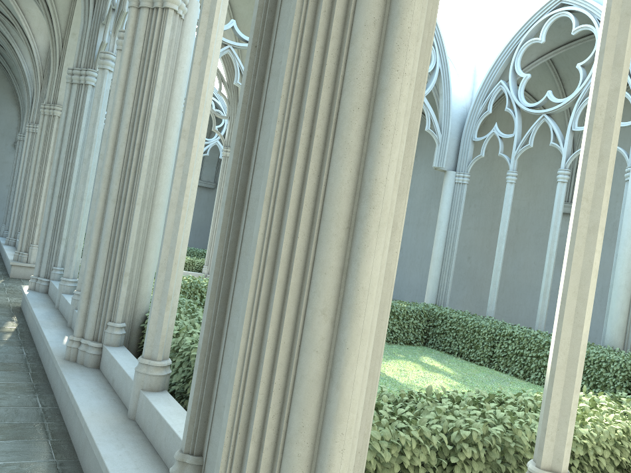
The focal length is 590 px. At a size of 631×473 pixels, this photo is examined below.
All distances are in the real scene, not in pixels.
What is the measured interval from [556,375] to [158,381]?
8.79 feet

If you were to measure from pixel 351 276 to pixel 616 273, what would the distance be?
921cm

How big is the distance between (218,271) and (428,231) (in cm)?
1882

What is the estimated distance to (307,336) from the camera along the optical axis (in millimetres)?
2254

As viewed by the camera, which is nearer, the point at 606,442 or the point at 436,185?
the point at 606,442

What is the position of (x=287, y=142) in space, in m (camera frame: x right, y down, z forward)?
(-0.11, -0.37, 2.31)

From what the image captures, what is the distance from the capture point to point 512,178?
12.6 meters

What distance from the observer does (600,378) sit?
919 centimetres

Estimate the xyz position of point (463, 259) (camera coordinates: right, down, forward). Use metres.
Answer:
(4.84, 0.76, 19.25)

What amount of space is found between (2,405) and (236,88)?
12.1 m

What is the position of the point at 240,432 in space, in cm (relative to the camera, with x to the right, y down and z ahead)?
(-29, 76, 229)

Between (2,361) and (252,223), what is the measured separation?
5248mm

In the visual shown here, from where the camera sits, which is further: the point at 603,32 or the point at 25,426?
the point at 25,426

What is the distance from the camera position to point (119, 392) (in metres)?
4.76

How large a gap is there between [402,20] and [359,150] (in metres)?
0.51

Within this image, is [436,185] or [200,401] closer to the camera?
[200,401]

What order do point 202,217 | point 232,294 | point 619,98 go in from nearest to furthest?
point 232,294
point 619,98
point 202,217

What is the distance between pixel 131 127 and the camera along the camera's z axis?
5622 mm

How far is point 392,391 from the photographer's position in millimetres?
7767

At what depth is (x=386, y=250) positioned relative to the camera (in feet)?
7.81

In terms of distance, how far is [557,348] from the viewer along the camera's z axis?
3.28m

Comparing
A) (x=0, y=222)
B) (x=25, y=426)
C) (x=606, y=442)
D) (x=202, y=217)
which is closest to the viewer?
(x=606, y=442)

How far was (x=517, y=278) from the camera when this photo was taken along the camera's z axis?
56.8 feet
